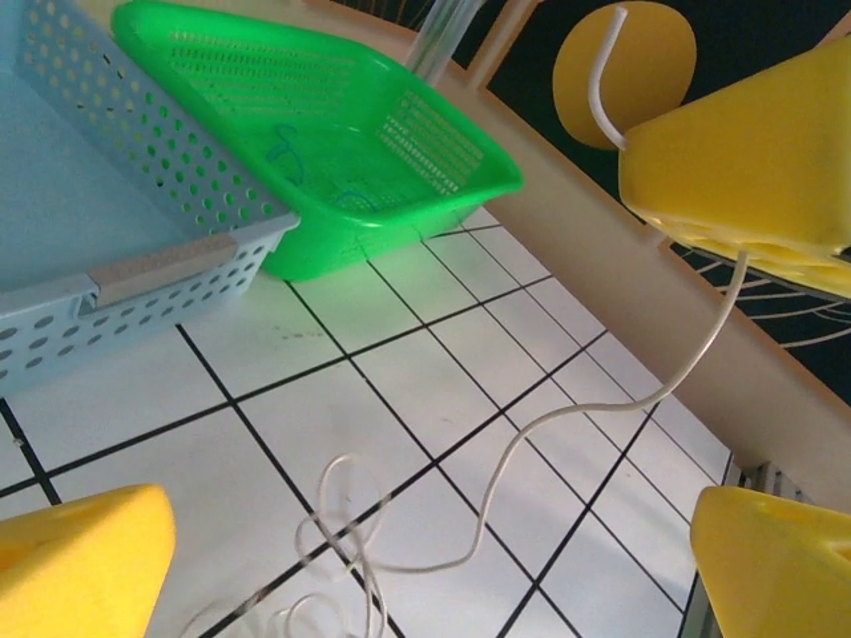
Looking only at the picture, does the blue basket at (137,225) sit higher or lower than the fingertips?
higher

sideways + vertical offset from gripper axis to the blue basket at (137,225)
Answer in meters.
left 0.202 meters and down 0.029 meters

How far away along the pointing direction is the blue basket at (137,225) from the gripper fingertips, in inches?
11.3 inches

